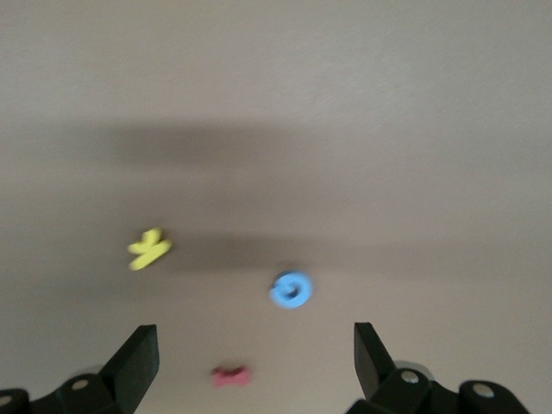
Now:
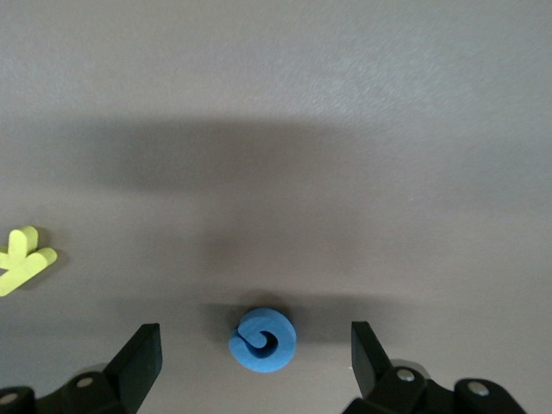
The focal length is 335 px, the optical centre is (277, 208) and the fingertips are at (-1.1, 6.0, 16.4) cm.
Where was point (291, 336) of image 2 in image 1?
[309, 285]
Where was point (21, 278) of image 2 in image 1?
[151, 258]
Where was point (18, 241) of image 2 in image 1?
[149, 237]
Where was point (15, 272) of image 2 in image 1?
[148, 254]
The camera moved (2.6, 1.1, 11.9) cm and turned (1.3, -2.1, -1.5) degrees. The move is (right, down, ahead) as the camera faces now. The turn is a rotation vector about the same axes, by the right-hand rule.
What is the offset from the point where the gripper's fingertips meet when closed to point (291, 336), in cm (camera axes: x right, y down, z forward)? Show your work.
In image 1: (309, 285)
Lens distortion: small
With the camera's turn undone = (309, 285) rotated by (-1.3, 2.1, 1.5) degrees = (320, 294)
Parallax in y = 294 - 336 = -42 px
Pixels from centre = 294 - 208 = 86 px
Depth = (focal length * move down - pixels from centre * move ahead) / parallax = (335 * 1.1 - 86 * 11.9) / (-42) = (368.5 - 1023.4) / (-42) = -654.9 / (-42) = 15.6 cm
Right of the camera = (x - centre x) * depth / focal length = (291 - 277) * 15.6 / 335 = 0.7 cm
Down from the camera = (y - centre y) * depth / focal length = (336 - 208) * 15.6 / 335 = 6.0 cm
Offset = (right, down, depth) - fingertips = (0.7, 6.0, 15.6) - (-1.1, 6.0, 16.4) = (1.8, 0.0, -0.8) cm
Between the fingers? yes
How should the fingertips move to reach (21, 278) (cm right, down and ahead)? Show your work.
In image 1: (151, 258)
Lens distortion: small
With the camera's turn undone = (151, 258) rotated by (-1.3, 2.1, 1.5) degrees = (163, 262)
Parallax in x = 163 - 21 = 142 px
Pixels from centre = 163 - 277 = -114 px
Depth = (focal length * move right - pixels from centre * move ahead) / parallax = (335 * 2.6 - (-114) * 11.9) / 142 = (871 - (-1356.6)) / 142 = 2227.6 / 142 = 15.7 cm
Right of the camera ≈ -12.2 cm
Down from the camera ≈ 3.3 cm
Offset = (right, down, depth) - fingertips = (-12.2, 3.3, 15.7) - (-1.1, 6.0, 16.4) = (-11.1, -2.7, -0.7) cm
Between the fingers? no
